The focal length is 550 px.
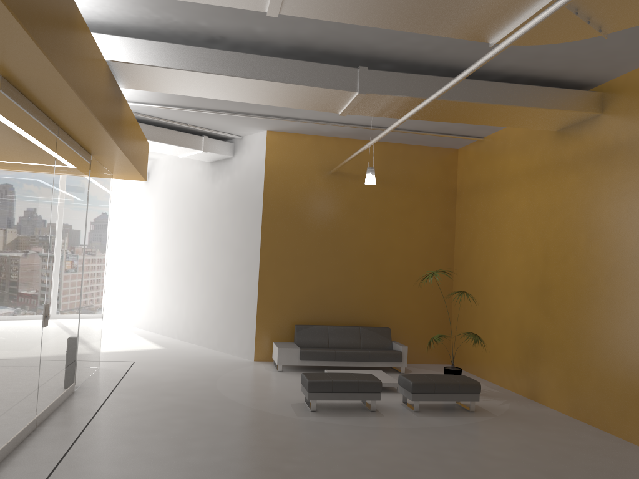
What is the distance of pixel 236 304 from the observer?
11.2 m

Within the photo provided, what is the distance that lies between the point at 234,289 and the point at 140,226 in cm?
511

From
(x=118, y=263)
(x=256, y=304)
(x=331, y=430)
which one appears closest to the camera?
(x=331, y=430)

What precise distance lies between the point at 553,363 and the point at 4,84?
759 centimetres

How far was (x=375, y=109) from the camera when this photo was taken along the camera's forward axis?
24.3ft

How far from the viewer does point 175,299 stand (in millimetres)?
13278

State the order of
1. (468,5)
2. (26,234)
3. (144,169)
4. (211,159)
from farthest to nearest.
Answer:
1. (211,159)
2. (144,169)
3. (26,234)
4. (468,5)

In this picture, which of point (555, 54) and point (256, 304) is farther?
point (256, 304)

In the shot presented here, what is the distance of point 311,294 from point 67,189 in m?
5.41

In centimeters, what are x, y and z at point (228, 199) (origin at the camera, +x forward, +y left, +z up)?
(1178, 195, 86)

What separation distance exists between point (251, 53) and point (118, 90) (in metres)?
1.70

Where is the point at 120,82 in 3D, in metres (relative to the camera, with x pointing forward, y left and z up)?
(6.86, 2.47, 1.95)

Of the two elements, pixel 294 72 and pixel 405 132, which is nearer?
pixel 294 72

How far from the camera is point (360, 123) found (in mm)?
9966

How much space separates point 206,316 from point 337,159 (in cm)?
447

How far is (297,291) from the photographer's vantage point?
1087 centimetres

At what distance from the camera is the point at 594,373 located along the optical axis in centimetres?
719

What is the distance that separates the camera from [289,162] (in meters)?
10.9

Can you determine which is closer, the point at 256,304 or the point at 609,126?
the point at 609,126

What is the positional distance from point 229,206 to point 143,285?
14.6 ft

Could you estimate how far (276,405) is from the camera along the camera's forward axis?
7.40 meters

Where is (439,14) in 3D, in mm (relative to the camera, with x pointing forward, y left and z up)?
(4763, -1034, 1941)

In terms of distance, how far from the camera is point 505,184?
9657 mm
